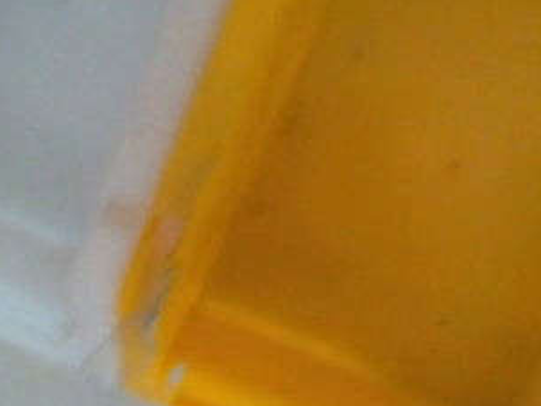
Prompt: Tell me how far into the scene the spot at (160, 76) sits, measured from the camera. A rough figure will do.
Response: 5in

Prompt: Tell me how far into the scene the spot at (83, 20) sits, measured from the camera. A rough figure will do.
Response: 8in

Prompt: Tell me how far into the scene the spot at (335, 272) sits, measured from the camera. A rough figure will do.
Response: 8in

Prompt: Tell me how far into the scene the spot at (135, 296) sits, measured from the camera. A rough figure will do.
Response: 5in

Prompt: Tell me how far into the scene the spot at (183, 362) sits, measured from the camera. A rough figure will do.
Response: 7in

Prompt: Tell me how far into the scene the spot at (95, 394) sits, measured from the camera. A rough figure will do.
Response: 9in

